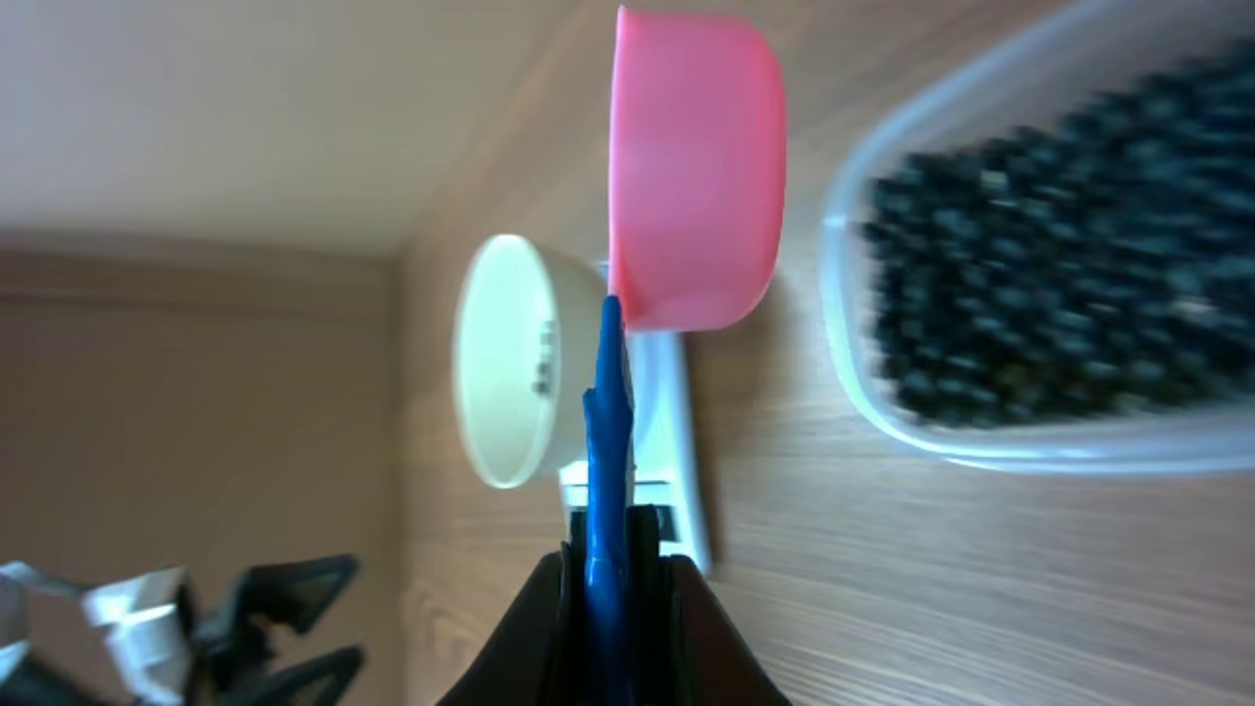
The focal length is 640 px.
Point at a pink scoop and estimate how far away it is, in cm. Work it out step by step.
Position in the image: (699, 126)
Edge pixels: (610, 168), (785, 168)
Size in pixels = 785 - 610 = 175 px
True size ~ 3.5 cm
Depth = focal length * true size / size in pixels = 640 * 3.5 / 175 = 12.8 cm
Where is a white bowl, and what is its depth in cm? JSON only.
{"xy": [1104, 40], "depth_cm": 16.6}
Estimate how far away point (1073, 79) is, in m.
0.179
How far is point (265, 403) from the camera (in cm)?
101.5
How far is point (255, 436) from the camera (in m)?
0.999
